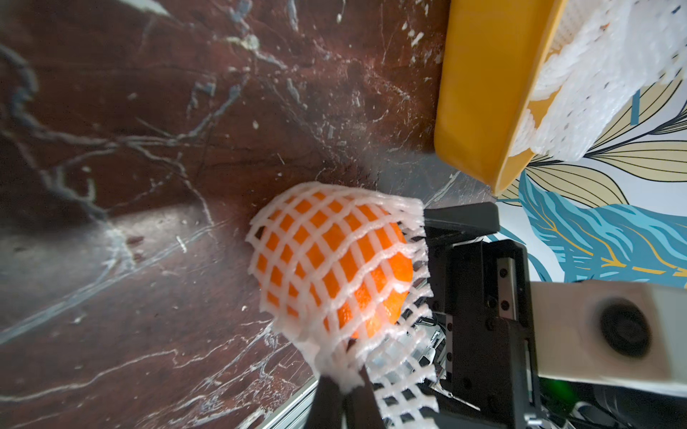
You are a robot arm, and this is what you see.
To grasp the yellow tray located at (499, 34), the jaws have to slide right.
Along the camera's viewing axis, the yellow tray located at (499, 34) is 0.136 meters out.
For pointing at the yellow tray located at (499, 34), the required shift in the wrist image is up.
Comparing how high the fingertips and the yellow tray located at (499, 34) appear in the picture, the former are lower.
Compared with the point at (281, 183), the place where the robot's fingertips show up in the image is lower.
